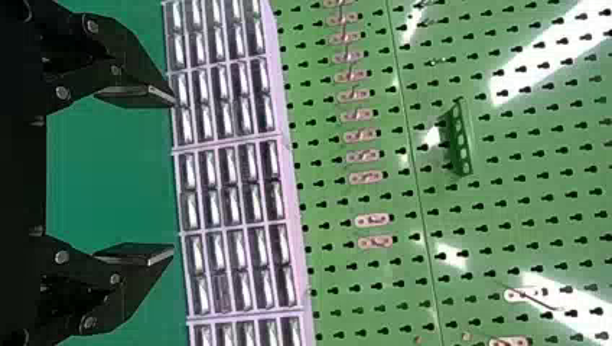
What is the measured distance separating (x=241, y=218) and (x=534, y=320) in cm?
65.7

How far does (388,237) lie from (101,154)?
1.892 ft

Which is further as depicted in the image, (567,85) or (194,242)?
(567,85)

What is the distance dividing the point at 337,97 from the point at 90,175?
1.748 feet

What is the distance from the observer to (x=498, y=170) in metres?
0.697

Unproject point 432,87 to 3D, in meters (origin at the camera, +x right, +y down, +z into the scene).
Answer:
(0.294, -0.209, 0.731)

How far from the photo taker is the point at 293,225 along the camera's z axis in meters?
0.632

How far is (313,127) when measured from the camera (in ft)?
2.477

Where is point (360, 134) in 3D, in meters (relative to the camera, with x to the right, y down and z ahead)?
(0.125, -0.098, 0.740)

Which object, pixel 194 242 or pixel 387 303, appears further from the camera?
pixel 387 303

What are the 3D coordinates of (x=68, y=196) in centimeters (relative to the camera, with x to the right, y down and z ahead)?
(-29.1, 2.6, 37.6)

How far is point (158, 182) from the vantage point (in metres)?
0.570

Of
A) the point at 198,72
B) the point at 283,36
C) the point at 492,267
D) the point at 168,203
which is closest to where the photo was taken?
the point at 168,203

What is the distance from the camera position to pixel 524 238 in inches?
26.66

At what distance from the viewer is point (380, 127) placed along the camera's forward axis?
73.6cm

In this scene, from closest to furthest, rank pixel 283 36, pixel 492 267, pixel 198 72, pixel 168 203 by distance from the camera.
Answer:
pixel 168 203 → pixel 198 72 → pixel 492 267 → pixel 283 36

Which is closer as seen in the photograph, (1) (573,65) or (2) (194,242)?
(2) (194,242)

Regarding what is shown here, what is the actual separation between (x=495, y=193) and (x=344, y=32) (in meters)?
0.520

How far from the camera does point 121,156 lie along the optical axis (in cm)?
48.3

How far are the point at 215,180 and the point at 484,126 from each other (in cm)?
60.5

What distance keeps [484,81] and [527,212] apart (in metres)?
0.313

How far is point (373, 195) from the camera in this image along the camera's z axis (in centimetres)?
72.5

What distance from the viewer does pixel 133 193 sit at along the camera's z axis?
499mm
